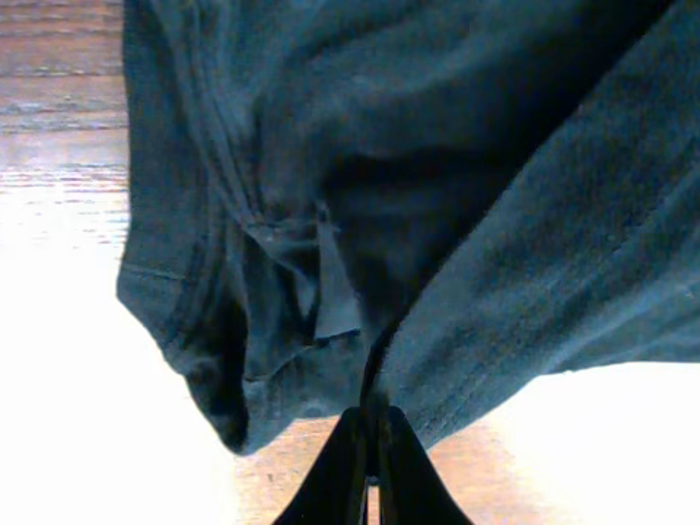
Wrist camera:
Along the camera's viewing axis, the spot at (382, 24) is 100 millimetres out.
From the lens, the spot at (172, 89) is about 105 millimetres away.
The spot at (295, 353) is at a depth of 128 millimetres.
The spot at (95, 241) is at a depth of 129 millimetres.
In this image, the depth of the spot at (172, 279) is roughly 126 millimetres.
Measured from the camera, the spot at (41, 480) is 185 millimetres away.
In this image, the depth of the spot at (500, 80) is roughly 109 millimetres.
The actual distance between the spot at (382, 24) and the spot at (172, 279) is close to 81 millimetres.
